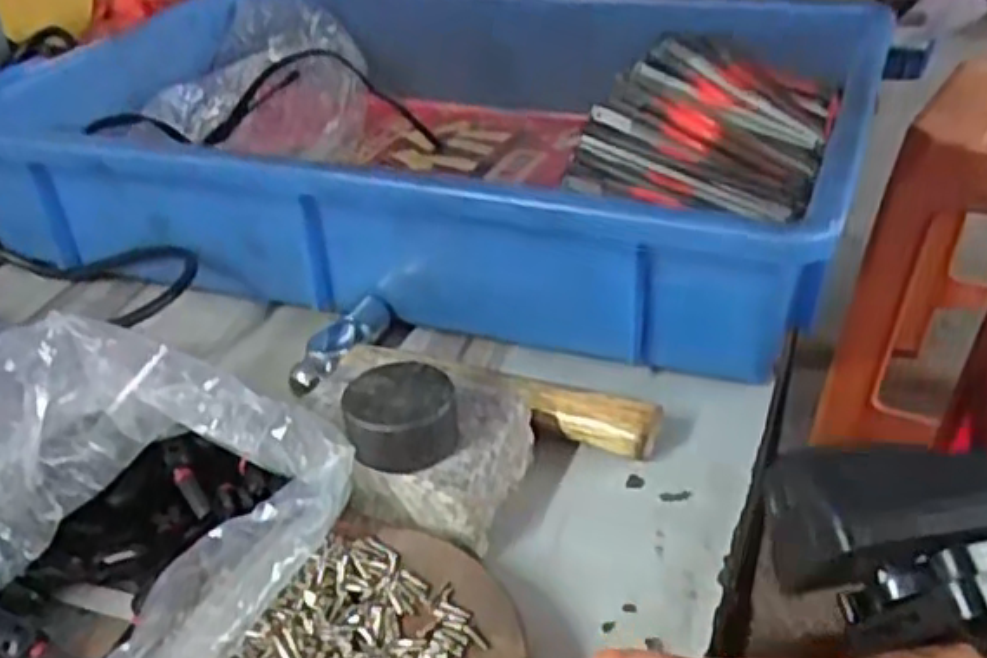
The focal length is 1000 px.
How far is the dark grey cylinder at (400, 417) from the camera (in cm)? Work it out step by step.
Edges: (341, 415), (458, 415)
Actual size ~ 4.0 cm
Apparent size = 458 - 341 = 117 px
Distance = focal length * actual size / apparent size = 1000 * 4.0 / 117 = 34.2 cm
